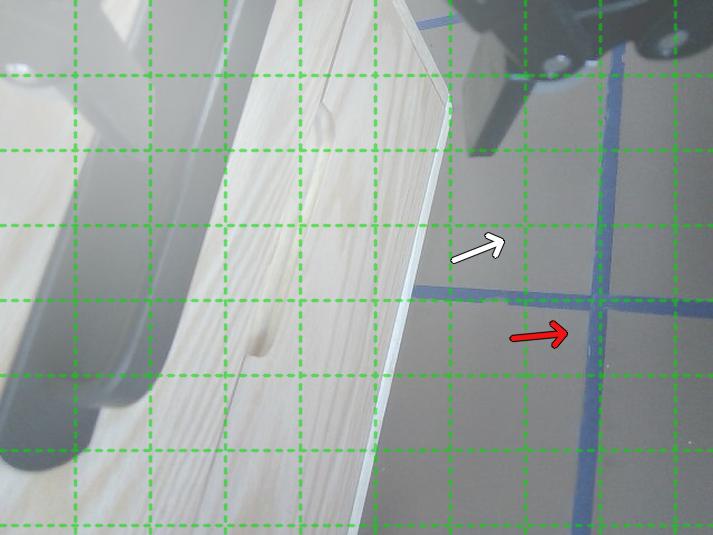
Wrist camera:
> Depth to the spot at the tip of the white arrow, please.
~35.7 cm.
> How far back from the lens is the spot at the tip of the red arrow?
~32.0 cm.
